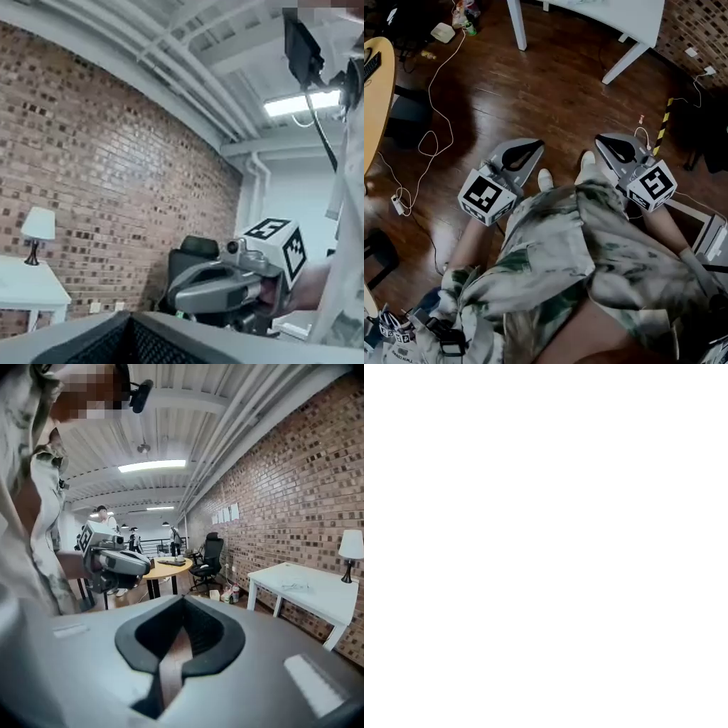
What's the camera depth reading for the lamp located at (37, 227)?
around 0.84 m
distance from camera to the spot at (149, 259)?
around 1.71 m
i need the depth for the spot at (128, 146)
around 1.59 m
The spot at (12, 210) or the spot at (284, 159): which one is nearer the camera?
the spot at (12, 210)
